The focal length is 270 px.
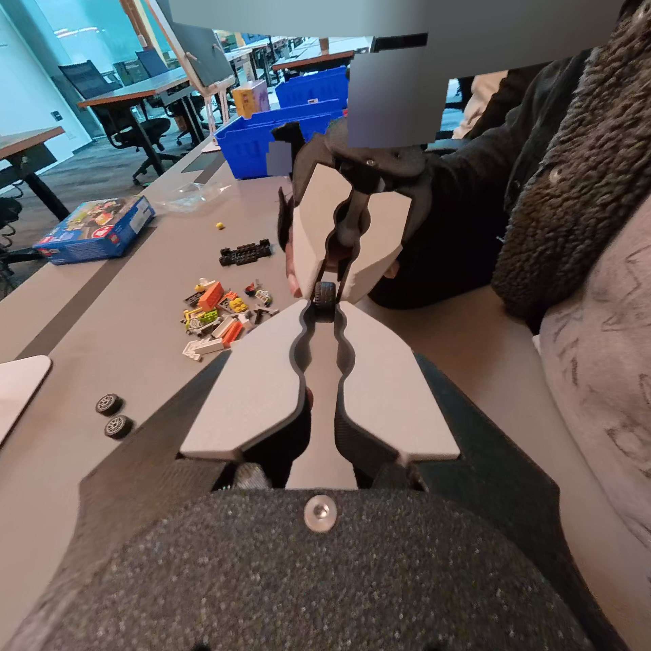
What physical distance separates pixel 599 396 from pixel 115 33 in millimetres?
7360

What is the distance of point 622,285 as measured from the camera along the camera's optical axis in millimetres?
154

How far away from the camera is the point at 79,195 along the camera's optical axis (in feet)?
10.26

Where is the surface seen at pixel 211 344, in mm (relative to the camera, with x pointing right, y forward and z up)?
(-127, 304, -22)

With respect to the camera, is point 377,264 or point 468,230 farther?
point 468,230

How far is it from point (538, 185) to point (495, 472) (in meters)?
0.24

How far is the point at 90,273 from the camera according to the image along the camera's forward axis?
473 millimetres

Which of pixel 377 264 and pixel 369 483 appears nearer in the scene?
pixel 377 264

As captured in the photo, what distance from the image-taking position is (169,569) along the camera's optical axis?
42 millimetres

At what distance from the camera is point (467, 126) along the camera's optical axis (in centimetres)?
75.1

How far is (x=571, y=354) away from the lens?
0.20m

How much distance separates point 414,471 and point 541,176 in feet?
0.82

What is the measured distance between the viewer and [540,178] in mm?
207

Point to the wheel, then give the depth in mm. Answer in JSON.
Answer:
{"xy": [324, 297], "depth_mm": 139}

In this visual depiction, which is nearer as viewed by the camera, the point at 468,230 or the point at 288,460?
the point at 288,460

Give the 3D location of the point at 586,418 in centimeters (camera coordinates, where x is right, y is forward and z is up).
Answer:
(17.7, 18.5, -6.3)

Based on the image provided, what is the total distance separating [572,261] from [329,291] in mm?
189

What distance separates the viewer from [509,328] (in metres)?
0.28
